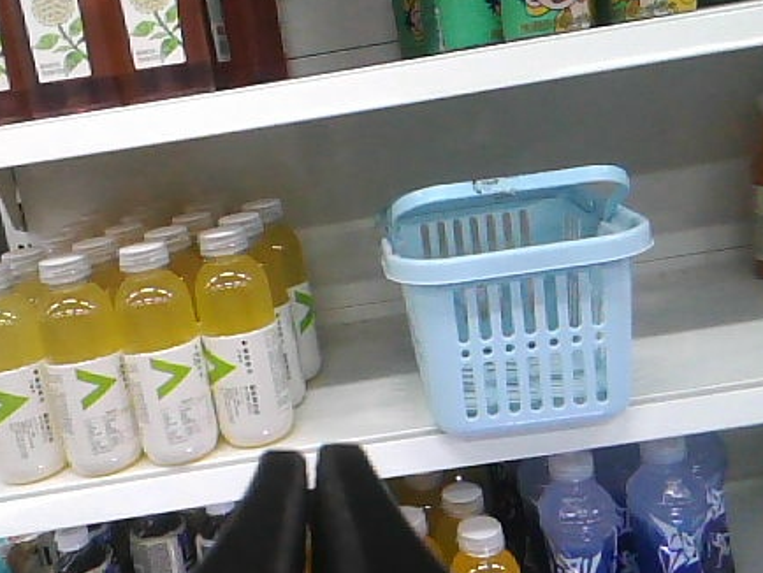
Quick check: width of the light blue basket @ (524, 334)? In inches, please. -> Roughly 6.5 inches
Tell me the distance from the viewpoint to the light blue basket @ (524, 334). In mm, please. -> Roughly 650 millimetres
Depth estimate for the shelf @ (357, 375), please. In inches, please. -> Roughly 34.1 inches
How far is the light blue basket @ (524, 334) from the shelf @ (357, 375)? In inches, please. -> Roughly 9.8 inches
